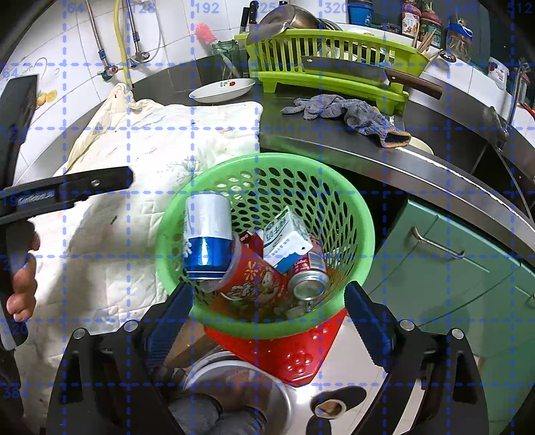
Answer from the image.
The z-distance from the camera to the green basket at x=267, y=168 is 32.6cm.
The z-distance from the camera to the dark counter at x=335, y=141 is 28.4cm.
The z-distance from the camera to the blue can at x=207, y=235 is 24.5cm.
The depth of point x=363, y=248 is 20.4cm.
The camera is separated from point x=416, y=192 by 24.0cm.
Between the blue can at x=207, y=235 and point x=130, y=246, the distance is 11.0cm.
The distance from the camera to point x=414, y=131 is 49.9cm.
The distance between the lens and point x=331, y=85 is 36.5cm.
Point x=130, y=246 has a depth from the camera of 22.6cm.
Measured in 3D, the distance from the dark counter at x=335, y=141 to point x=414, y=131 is 47.8cm.
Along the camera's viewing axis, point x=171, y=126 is 36.1cm out.
